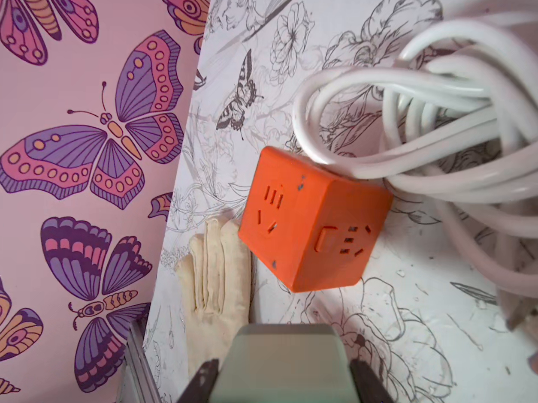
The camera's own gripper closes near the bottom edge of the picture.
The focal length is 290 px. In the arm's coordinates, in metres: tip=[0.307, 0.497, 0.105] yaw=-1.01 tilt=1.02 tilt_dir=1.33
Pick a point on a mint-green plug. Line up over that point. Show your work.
Mint-green plug: at (283, 363)
Going straight down, the gripper lands at: (416, 339)
Error right in the picture ≈ 0.010 m (measured in the arm's xy plane; from this camera angle, the point appears left of the landing spot)
Error up in the picture ≈ 0.008 m (measured in the arm's xy plane; from this camera angle, the point appears below the landing spot)
Picture right, in the arm's axes = (cos(yaw), sin(yaw)) = (cos(-1.01), sin(-1.01)) = (0.532, -0.847)
Picture up, in the arm's axes = (-sin(yaw), cos(yaw)) = (0.847, 0.532)
Move = error right × picture right + error up × picture up = 0.010 × (0.532, -0.847) + 0.008 × (0.847, 0.532) = (0.012, -0.004) m
New position = tip + move = (0.307, 0.497) + (0.012, -0.004) = (0.319, 0.493) m
Length of the move = √(0.012² + (-0.004)²) = 0.013 m
Lined up before moving (within 0.02 m)? 0.013 < 0.02, so yes
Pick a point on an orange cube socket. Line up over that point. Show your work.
Orange cube socket: at (307, 220)
Going straight down, the gripper lands at: (416, 339)
Error right in the picture ≈ -0.019 m
Error up in the picture ≈ 0.056 m
Picture right, in the arm's axes = (cos(yaw), sin(yaw)) = (cos(-1.01), sin(-1.01)) = (0.532, -0.847)
Picture up, in the arm's axes = (-sin(yaw), cos(yaw)) = (0.847, 0.532)
Move = error right × picture right + error up × picture up = -0.019 × (0.532, -0.847) + 0.056 × (0.847, 0.532) = (0.037, 0.046) m
New position = tip + move = (0.307, 0.497) + (0.037, 0.046) = (0.344, 0.543) m
Length of the move = √(0.037² + 0.046²) = 0.059 m
Lined up before moving (within 0.02 m)? 0.059 ≥ 0.02, so no
